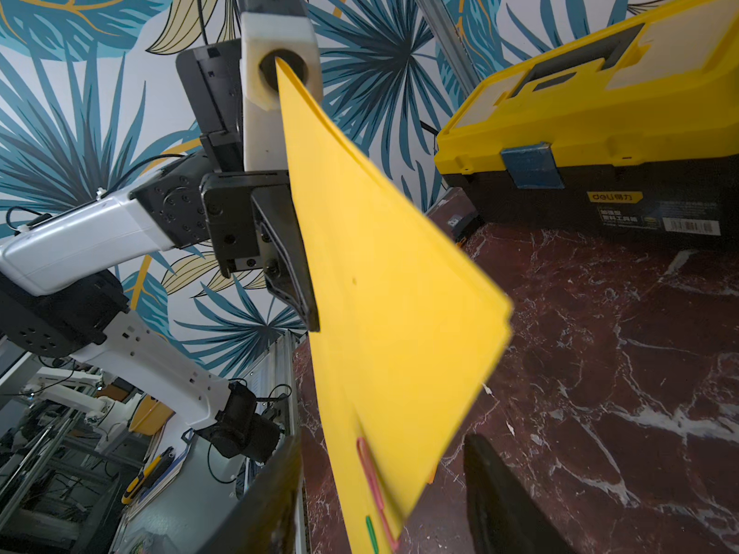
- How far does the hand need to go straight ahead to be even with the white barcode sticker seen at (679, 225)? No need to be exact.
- 24 cm.
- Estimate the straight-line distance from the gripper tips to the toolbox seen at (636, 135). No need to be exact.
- That's about 32 cm.
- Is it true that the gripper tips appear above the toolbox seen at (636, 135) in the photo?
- Nope.
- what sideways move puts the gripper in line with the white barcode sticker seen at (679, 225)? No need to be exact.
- Something like 30 cm to the right.
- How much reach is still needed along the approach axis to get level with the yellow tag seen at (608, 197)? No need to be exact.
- I'd say 28 cm.
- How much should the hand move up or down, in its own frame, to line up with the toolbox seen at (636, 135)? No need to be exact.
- Go 7 cm up.
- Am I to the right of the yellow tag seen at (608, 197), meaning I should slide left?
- nope
